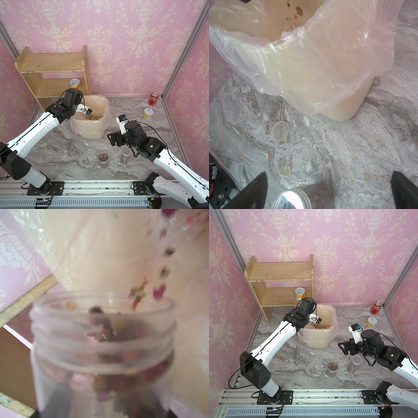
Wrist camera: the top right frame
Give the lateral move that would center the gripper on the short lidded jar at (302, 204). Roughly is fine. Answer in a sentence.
The sideways correction needed to align the end effector with the short lidded jar at (302, 204) is 39 mm left.
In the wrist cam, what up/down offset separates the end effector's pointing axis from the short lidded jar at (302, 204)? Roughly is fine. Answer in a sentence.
Looking through the wrist camera, the vertical separation between the gripper's forward line and the short lidded jar at (302, 204) is 122 mm down.
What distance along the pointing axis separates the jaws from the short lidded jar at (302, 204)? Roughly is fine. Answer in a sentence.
The short lidded jar at (302, 204) lies ahead of the gripper tips, along the gripper axis, by 51 mm.
